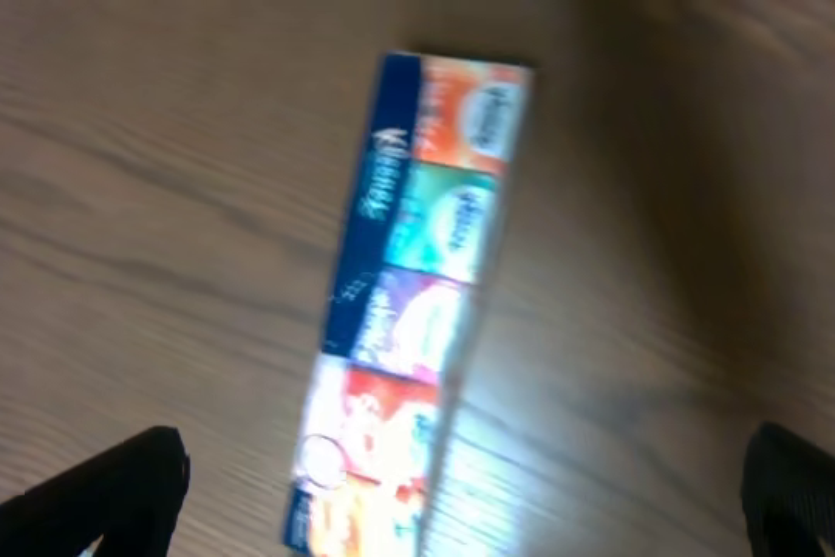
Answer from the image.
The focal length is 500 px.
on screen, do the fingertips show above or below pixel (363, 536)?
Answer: Above.
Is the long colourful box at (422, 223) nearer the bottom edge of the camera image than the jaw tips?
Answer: No.
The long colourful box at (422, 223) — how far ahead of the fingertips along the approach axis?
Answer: 0.161 m.
